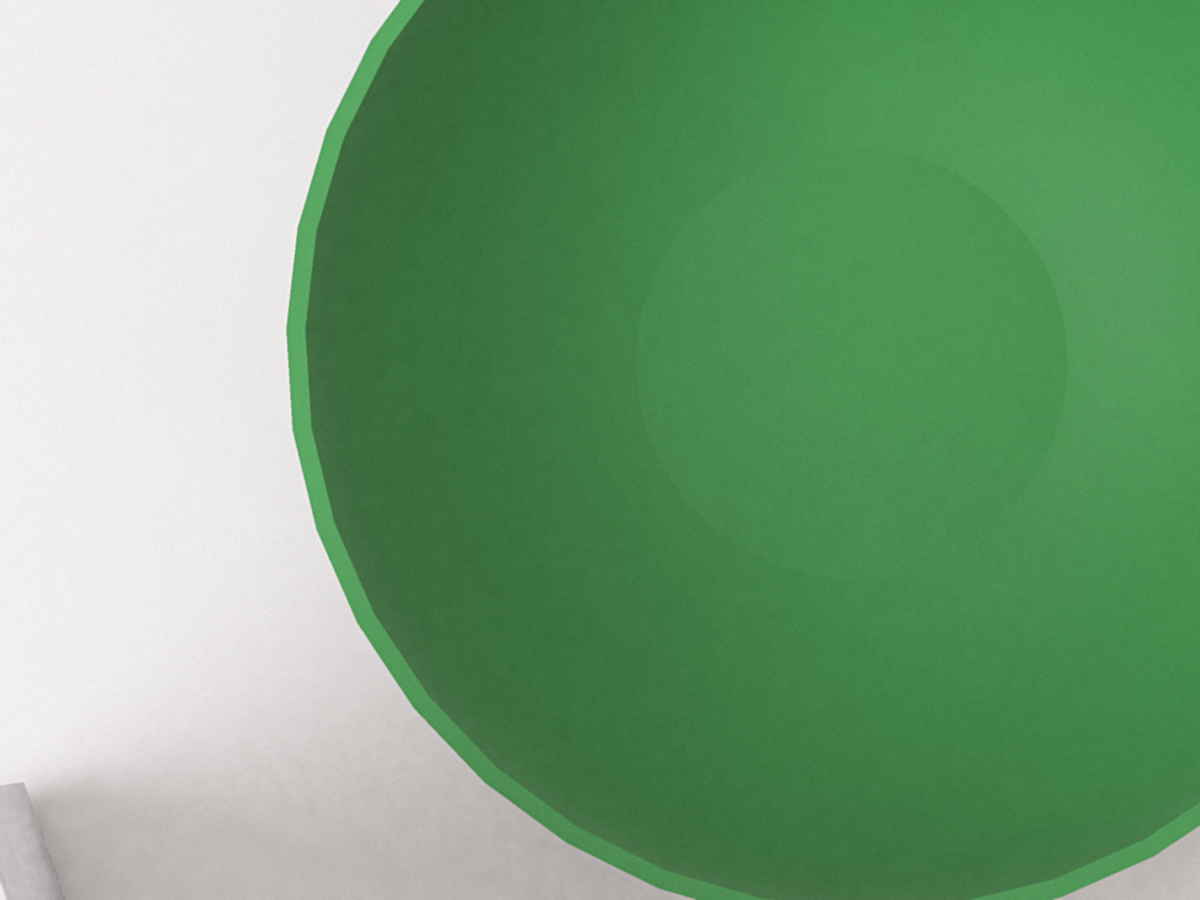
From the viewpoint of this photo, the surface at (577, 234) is 77.6 cm away.
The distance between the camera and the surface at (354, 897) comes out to 78.1 cm.
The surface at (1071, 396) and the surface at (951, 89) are 5.5 cm apart.
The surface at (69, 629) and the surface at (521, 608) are 8.0 cm apart.
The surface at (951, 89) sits 77.7 cm from the camera.
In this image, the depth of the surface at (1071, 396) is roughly 77.8 cm.
